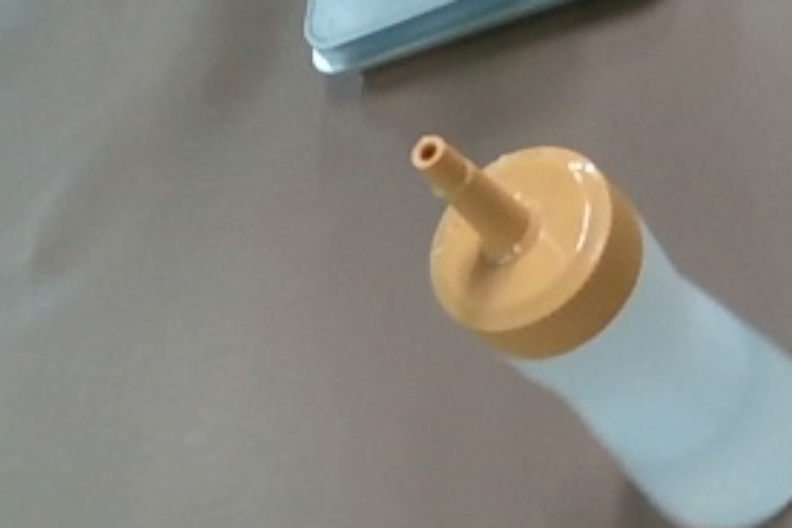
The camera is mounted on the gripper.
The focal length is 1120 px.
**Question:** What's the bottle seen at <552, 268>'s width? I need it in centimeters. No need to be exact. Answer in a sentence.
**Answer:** The bottle seen at <552, 268> is roughly 5 centimeters across.

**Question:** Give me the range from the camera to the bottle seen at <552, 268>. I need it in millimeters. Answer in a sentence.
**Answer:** The range from the camera to the bottle seen at <552, 268> is 267 millimeters.

